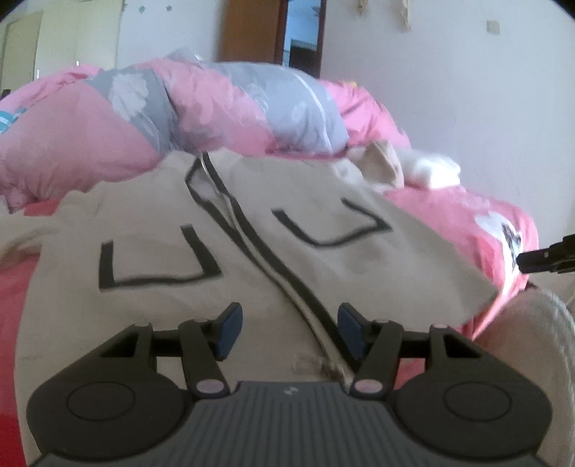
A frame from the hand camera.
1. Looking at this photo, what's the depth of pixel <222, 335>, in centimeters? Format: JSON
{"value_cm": 10.6}
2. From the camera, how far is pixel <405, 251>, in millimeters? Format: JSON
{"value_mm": 291}
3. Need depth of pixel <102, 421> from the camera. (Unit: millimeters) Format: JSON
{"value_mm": 40}
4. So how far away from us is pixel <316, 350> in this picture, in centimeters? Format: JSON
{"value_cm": 18.0}
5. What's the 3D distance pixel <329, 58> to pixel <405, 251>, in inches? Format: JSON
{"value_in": 83.9}
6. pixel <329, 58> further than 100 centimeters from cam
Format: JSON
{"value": true}
